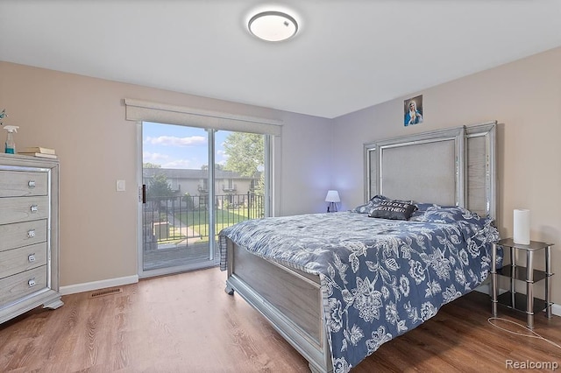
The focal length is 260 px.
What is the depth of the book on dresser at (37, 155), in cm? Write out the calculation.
Edge pixels: (17, 153), (57, 157)
Real size ≈ 36.6 cm
Size in pixels = √((57 - 17)² + (157 - 153)²) = 40 px
Distance = focal length × real size / size in pixels = 260 × 36.6 / 40 = 237.9 cm
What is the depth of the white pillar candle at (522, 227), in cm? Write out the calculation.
Edge pixels: (521, 209), (521, 244)
Real size ≈ 30.6 cm
Size in pixels = 244 - 209 = 35 px
Distance = focal length × real size / size in pixels = 260 × 30.6 / 35 = 227.3 cm
